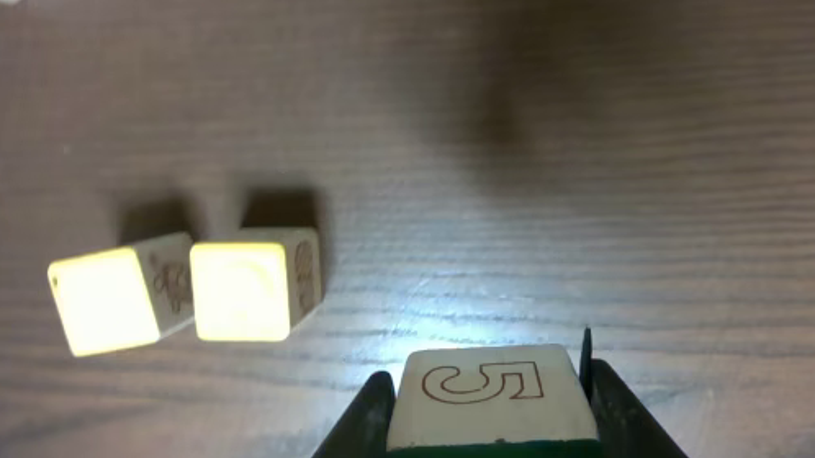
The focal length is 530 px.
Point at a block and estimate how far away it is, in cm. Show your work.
Position in the image: (120, 288)
Edge pixels: (117, 248), (139, 344)
Size in the image = sqrt((139 - 117)**2 + (344 - 248)**2) = 98 px
Real size ~ 3.1 cm
Depth = focal length * real size / size in the image = 530 * 3.1 / 98 = 16.8 cm
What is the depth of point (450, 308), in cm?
18.9
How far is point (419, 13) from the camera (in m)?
0.176
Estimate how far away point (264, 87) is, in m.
0.183
